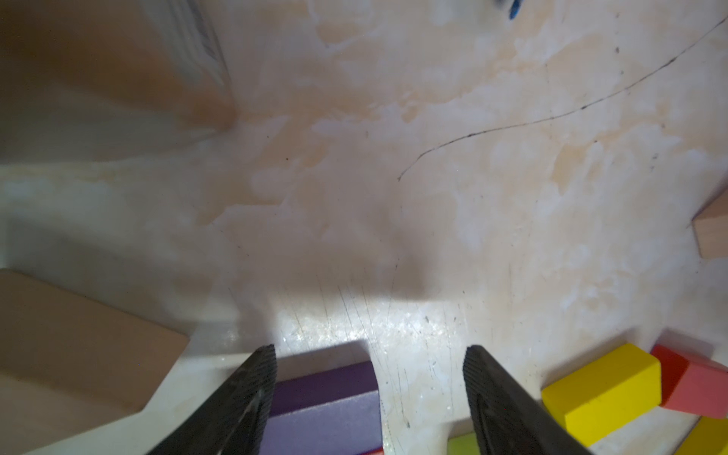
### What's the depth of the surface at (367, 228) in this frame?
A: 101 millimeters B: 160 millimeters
A

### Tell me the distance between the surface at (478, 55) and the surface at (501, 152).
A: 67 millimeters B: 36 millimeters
B

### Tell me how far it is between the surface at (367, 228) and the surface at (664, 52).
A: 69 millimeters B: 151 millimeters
B

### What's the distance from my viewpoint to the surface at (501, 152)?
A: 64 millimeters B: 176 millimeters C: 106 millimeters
C

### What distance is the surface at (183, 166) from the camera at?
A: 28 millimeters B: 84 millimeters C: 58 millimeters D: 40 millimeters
B

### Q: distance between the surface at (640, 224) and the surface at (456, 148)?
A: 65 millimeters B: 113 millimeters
B

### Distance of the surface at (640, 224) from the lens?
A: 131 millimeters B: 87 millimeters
A

